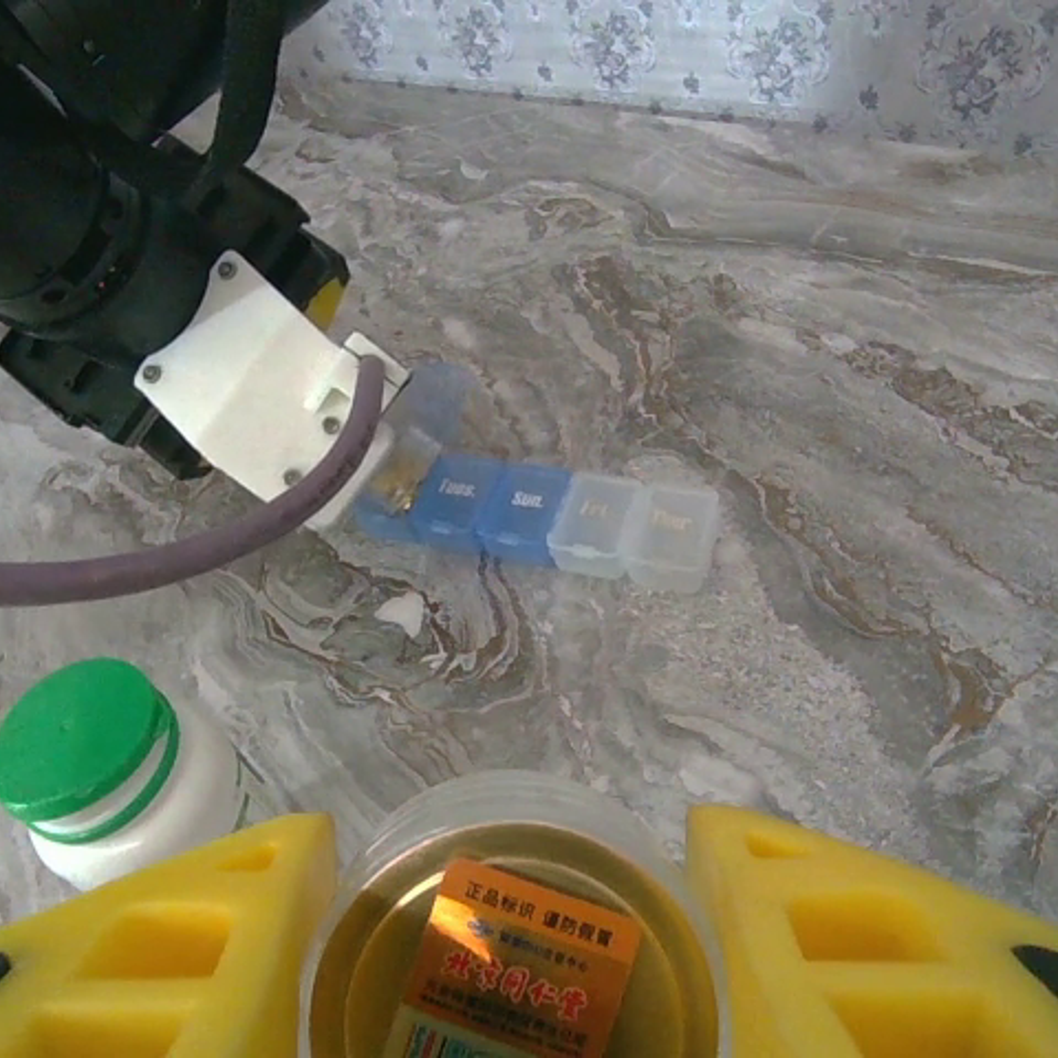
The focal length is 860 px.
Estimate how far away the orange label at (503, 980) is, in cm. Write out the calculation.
Actual size ≈ 1.8 cm
Endpoints: (419, 954), (617, 1016)
Size in the image = √((617 - 419)² + (1016 - 954)²) = 207 px
Distance from the camera = focal length × actual size / size in the image = 860 × 1.8 / 207 = 7.5 cm
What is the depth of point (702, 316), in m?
0.427
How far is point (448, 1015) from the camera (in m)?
0.075
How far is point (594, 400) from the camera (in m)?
0.400
